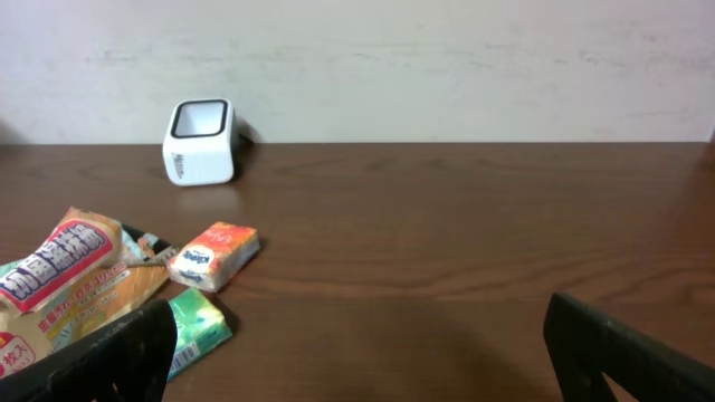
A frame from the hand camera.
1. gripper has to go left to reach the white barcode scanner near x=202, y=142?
yes
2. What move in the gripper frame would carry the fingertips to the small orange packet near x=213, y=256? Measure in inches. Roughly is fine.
left 5 / down 4 / forward 8
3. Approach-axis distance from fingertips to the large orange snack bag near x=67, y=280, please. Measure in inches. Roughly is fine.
5
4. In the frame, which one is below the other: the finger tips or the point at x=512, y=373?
the point at x=512, y=373
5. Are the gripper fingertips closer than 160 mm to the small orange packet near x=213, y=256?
no
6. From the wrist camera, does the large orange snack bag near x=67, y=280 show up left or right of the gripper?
left
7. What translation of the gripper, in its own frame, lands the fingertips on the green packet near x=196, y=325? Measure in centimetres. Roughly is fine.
left 12 / down 12 / forward 13
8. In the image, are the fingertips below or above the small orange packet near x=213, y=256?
below
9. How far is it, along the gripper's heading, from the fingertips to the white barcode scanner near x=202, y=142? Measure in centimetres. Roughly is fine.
38
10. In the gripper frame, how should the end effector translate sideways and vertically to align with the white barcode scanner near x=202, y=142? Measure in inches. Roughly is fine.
left 8 / down 2
